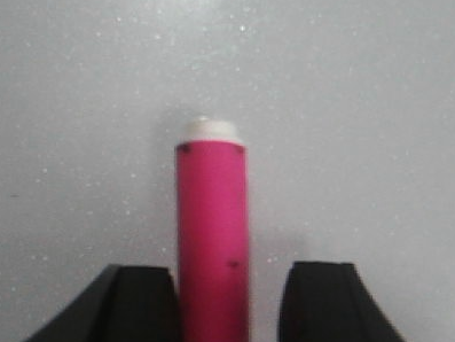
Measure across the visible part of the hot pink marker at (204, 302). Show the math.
Actual span ≈ 1.3 cm
Opposite edges: (180, 302), (249, 302)
Apparent span = 249 - 180 = 69 px
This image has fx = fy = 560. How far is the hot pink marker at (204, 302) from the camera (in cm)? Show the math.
Distance = focal length * actual span / apparent span = 560 * 1.3 / 69 = 10.6 cm
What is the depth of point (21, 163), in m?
0.128
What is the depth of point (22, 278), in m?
0.125
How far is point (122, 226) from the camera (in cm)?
12.6
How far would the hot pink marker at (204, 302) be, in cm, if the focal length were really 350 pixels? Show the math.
Distance = focal length * actual span / apparent span = 350 * 1.3 / 69 = 6.6 cm
